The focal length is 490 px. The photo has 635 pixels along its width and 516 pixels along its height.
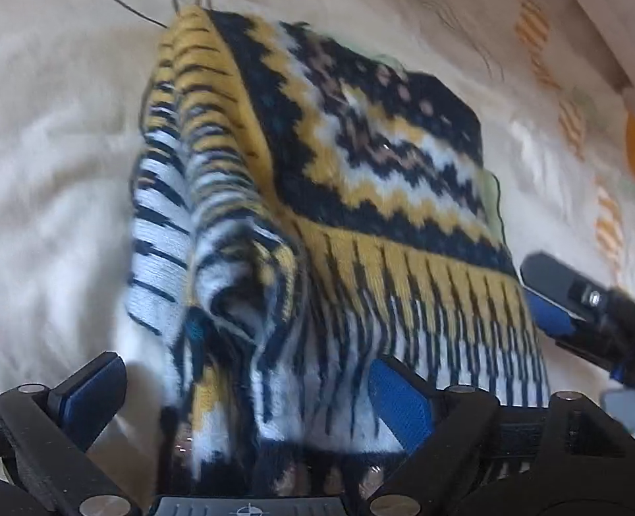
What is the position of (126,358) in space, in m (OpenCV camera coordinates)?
(-0.058, 0.031, 0.140)

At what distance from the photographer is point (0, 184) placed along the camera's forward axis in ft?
0.433

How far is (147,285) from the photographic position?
14.8cm

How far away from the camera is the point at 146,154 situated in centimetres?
17.0

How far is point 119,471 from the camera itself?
0.121 m

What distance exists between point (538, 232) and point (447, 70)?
0.569 ft

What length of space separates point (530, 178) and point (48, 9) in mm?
453

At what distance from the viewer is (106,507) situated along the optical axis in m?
0.058

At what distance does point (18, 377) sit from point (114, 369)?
0.028 metres

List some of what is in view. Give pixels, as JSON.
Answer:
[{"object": "knitted sweater", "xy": [340, 180]}]

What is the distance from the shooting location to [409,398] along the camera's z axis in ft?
0.365

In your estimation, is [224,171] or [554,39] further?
[554,39]

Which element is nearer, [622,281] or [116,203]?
[116,203]

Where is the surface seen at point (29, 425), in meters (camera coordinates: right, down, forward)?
(-0.053, 0.032, 0.076)

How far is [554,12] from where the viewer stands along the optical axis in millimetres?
1022

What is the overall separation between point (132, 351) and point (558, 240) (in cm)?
42.4

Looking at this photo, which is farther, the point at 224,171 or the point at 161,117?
the point at 161,117

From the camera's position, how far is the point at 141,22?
20.2cm
